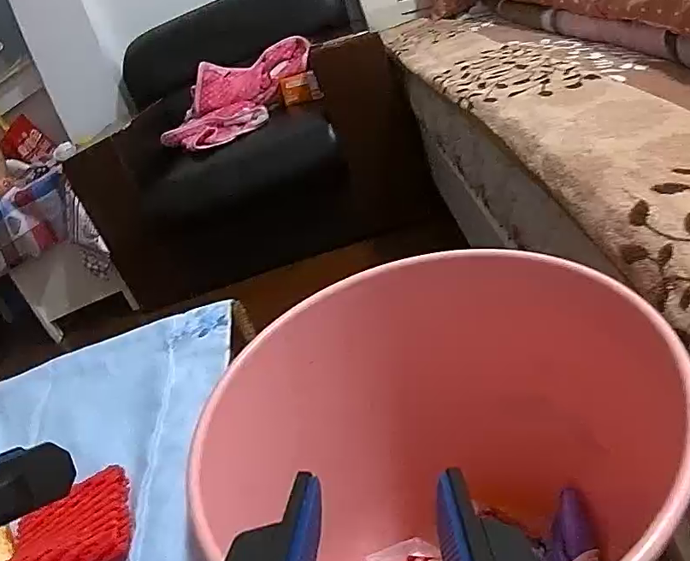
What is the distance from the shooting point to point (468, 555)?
81mm

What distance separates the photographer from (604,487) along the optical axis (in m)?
0.277

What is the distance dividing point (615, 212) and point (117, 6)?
1965 mm

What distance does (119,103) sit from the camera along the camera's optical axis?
1.790m

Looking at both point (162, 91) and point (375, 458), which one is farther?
point (162, 91)

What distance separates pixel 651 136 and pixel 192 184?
115.4 cm

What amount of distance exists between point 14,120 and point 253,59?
1.089 m

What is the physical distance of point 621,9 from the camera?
596 millimetres

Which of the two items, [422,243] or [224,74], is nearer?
[422,243]

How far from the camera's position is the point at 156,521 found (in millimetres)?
236

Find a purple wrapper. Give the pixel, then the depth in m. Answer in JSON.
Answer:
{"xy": [575, 528], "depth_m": 0.295}

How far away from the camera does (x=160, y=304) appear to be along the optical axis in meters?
1.521

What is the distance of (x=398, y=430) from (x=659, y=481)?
17.9cm

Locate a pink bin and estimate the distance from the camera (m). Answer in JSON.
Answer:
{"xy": [446, 374], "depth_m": 0.321}

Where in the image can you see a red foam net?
(70, 528)

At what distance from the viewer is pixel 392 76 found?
1.213 meters

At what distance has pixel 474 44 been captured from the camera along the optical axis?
37.19 inches

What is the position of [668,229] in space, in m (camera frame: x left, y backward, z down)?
(-0.206, -0.294, -0.039)

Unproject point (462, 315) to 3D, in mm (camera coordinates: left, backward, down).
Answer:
(-68, -301, 20)

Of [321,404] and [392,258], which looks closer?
[321,404]
